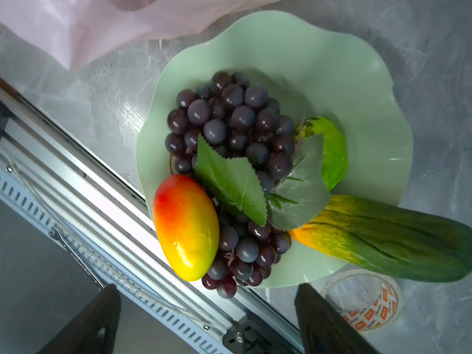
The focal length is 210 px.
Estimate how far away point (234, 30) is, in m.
0.155
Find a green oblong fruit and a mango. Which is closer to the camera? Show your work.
Green oblong fruit: at (317, 125), depth ≈ 17.0 cm
Mango: at (185, 217), depth ≈ 14.8 cm
Compare the depths: 14.8 < 17.0
Answer: mango
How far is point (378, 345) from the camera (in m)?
0.292
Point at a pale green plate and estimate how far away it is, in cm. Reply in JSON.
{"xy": [319, 69], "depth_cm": 16.9}
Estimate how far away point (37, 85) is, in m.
0.256
